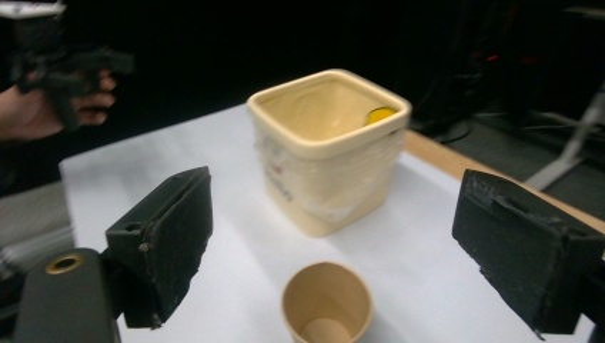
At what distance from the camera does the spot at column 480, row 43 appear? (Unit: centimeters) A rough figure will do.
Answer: 173 cm
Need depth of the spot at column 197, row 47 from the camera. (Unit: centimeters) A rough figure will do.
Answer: 101 cm
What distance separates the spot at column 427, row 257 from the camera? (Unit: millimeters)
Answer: 371 mm
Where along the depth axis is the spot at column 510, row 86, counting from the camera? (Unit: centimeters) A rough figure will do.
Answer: 179 cm
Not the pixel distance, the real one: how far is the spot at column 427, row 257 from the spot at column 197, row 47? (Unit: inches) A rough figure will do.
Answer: 37 in
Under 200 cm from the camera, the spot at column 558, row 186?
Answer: yep
